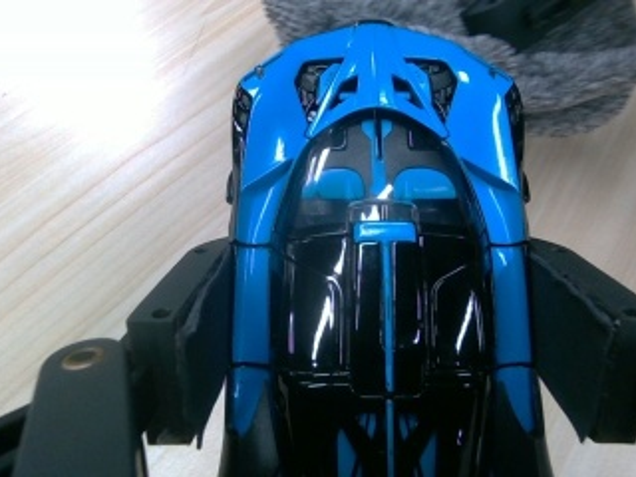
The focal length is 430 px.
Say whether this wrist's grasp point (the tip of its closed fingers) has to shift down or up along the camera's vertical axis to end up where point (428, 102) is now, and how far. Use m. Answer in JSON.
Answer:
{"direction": "up", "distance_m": 0.035}

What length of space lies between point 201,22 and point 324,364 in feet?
0.807

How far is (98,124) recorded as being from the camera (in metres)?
0.219

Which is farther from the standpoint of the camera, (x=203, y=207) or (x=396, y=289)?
(x=203, y=207)

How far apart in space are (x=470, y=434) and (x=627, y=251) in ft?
0.546

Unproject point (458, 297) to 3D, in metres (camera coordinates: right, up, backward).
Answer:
(0.027, -0.011, -0.081)

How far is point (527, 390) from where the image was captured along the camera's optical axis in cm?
7.9

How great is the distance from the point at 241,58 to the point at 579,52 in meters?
0.175

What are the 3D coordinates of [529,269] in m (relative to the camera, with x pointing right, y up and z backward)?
(0.042, -0.006, -0.083)

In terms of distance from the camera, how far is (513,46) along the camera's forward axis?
0.141 m

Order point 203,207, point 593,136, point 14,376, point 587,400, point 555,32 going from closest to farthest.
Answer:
point 587,400 → point 555,32 → point 14,376 → point 203,207 → point 593,136

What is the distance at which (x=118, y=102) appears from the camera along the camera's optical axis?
22.6 cm

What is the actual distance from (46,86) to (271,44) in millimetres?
122

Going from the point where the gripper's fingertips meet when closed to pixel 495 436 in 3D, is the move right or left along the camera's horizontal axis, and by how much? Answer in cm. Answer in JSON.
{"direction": "right", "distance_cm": 1.8}

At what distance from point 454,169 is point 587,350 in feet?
0.131

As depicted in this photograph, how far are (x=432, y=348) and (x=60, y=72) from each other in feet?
0.816

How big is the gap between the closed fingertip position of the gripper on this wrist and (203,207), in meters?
0.111

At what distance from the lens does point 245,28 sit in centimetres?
25.8

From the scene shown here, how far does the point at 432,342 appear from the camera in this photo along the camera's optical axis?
0.079 m

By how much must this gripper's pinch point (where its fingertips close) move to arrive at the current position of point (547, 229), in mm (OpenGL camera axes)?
(93, 11, -86)

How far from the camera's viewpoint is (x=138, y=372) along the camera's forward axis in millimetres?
65

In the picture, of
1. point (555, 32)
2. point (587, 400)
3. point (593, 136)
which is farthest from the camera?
point (593, 136)

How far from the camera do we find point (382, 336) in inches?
3.07

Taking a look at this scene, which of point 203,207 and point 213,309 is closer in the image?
point 213,309

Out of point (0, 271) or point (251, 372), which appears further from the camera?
point (0, 271)

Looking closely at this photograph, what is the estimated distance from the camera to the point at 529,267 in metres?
0.083

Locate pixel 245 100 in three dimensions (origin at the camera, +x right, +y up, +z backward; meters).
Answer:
(-0.015, 0.030, -0.093)
